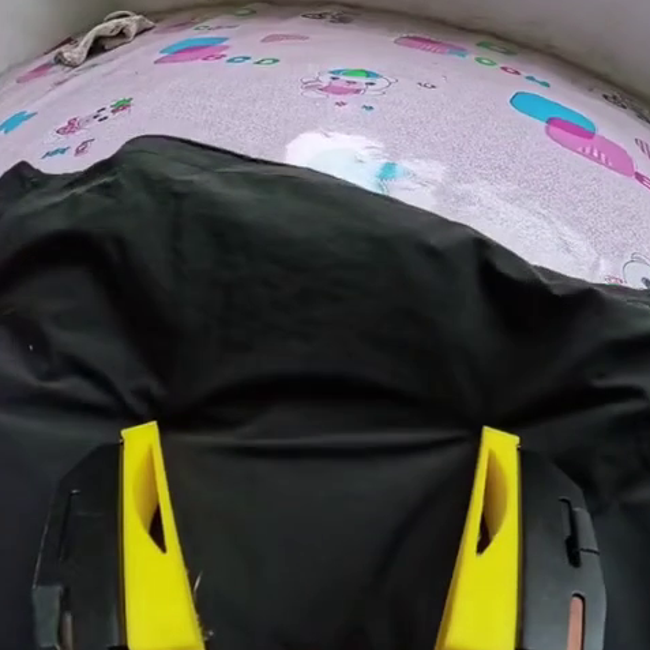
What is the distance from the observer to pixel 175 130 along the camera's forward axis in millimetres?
540

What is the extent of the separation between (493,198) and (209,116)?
0.437 meters

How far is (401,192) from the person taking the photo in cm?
41.8

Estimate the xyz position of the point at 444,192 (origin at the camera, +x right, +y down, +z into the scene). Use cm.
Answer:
(13.4, -15.4, 42.2)

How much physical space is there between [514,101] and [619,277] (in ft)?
1.569

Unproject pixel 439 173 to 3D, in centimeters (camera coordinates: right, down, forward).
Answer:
(13.6, -18.8, 44.9)

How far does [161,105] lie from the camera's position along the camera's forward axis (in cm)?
61.8

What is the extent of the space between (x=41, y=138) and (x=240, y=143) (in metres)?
0.483

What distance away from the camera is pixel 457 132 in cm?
52.5

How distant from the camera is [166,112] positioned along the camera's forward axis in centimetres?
59.2

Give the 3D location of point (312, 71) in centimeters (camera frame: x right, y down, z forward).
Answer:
(-2.1, -50.2, 68.8)

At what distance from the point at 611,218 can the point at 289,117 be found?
1.517 feet

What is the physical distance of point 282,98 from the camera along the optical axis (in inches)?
23.48

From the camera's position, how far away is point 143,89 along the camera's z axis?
2.288ft

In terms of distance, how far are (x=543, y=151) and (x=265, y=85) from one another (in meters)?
0.477

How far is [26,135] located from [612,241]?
106.2 centimetres

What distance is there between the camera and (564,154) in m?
0.522

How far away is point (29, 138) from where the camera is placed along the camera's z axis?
0.636m
